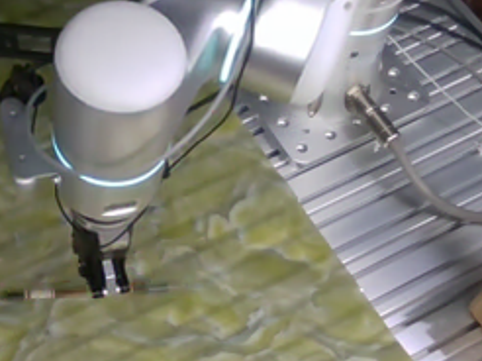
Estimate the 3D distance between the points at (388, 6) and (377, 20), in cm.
2.1
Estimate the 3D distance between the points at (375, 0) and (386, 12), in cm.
3.6
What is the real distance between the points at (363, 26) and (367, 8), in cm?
3.0
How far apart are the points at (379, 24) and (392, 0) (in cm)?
3.6
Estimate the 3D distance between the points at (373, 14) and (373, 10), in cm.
0.7
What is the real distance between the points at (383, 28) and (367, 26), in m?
0.029
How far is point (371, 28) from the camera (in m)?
1.074
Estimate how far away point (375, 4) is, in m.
1.038
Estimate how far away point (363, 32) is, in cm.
107.8
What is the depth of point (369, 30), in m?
1.076
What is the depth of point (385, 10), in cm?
105.3
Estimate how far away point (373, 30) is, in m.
1.079
